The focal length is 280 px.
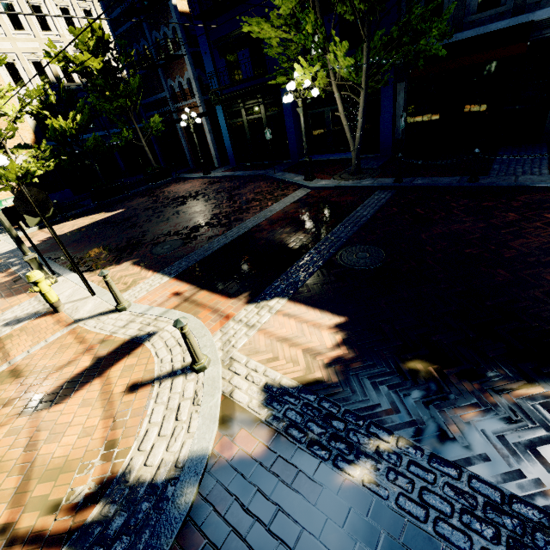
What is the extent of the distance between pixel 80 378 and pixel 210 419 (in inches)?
94.1

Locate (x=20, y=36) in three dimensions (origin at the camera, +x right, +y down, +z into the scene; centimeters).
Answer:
(-1687, -1579, 1820)

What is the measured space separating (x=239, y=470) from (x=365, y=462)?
48.3 inches

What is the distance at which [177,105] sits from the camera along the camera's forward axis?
19172 millimetres

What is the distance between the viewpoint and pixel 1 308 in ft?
21.9

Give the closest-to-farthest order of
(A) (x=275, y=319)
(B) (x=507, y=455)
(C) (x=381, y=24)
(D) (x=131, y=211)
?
(B) (x=507, y=455) → (A) (x=275, y=319) → (C) (x=381, y=24) → (D) (x=131, y=211)

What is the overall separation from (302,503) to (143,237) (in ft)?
30.2

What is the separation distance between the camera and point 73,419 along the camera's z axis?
3.57 metres

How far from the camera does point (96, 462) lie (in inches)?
121

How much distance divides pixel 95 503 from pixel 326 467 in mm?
2312

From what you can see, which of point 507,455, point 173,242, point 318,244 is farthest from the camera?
point 173,242

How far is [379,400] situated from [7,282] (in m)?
10.4

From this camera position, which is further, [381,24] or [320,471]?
[381,24]

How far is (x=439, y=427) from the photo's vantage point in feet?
8.93

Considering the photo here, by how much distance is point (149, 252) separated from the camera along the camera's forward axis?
8.23 m

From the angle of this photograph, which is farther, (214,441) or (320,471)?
(214,441)

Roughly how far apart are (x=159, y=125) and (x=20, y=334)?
1667 cm

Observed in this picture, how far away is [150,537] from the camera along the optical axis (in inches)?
93.4

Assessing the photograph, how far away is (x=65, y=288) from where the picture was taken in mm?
6859

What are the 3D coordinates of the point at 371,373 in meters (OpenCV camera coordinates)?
(1.19, 1.21, 3.38)

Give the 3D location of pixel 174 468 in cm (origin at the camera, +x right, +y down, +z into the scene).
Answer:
(-103, 199, 283)

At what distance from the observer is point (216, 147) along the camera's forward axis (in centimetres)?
1955

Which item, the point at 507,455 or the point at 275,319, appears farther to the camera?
the point at 275,319
